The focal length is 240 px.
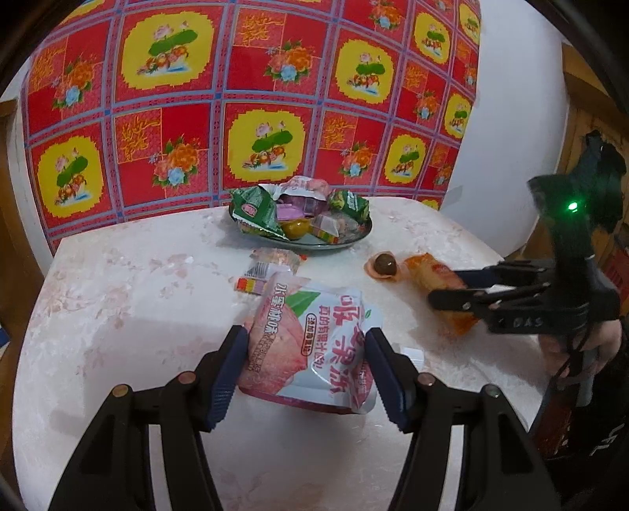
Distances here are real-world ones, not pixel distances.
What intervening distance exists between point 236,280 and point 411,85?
0.45m

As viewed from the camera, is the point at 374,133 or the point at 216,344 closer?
the point at 216,344

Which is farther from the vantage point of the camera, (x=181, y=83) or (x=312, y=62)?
(x=312, y=62)

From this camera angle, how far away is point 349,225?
0.850 ft

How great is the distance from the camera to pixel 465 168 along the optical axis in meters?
0.54

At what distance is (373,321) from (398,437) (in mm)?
76

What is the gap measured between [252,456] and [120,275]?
19.1cm

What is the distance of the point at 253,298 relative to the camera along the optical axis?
0.610 ft

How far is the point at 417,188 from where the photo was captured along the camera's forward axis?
501mm

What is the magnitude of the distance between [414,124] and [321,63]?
0.759ft

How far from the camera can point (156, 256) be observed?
0.21 metres

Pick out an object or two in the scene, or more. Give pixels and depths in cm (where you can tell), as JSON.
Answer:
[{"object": "red patterned cloth", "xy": [252, 98], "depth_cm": 25.3}, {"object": "small clear striped packet", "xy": [267, 267]}, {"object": "dark plate", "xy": [354, 238], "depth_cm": 25.3}, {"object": "pink-and-white peach jelly pouch", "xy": [311, 346], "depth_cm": 11.0}]

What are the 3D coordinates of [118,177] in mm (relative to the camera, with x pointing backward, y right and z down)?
(-230, -244, -119)

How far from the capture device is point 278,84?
25.3cm

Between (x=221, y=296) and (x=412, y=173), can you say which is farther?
(x=412, y=173)

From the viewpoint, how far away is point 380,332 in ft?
0.36

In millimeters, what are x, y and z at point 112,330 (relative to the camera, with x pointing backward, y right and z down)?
(-134, -144, 47)

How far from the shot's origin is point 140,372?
11.7 centimetres
